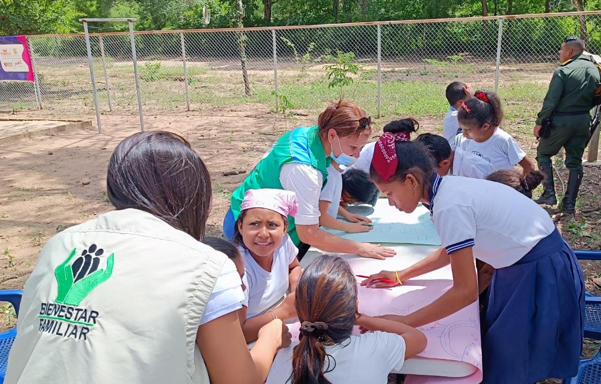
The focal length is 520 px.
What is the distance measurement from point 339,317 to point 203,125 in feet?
27.8

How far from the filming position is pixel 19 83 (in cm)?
1341

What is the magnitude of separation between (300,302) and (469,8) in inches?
856

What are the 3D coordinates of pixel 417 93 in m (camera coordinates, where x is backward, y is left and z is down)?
(-11.25, -2.53, -2.12)

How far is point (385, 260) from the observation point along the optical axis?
231cm

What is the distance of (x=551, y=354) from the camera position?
1806 millimetres

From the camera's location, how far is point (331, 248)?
2.35 metres

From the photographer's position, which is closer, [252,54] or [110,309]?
[110,309]

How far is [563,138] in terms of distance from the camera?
4.87 meters

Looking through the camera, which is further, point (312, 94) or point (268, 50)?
point (268, 50)

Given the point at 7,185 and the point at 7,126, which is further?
the point at 7,126

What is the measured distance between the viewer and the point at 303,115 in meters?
9.98

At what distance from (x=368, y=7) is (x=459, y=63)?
8.67 m

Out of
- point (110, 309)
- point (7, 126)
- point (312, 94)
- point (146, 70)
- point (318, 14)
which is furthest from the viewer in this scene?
point (318, 14)

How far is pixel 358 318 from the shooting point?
5.45 feet

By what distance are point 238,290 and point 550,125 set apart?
4.63 meters

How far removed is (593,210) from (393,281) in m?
3.52

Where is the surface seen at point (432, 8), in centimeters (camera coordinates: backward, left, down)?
(-2030, -512, -712)

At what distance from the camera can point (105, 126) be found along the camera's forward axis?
10.1 m

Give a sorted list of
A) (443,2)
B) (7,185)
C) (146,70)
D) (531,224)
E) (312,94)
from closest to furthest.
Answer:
(531,224), (7,185), (312,94), (146,70), (443,2)

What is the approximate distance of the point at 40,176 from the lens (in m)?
6.75

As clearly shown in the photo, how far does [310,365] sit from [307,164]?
1094mm

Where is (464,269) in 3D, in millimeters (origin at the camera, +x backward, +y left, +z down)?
(-1669, -527, 249)
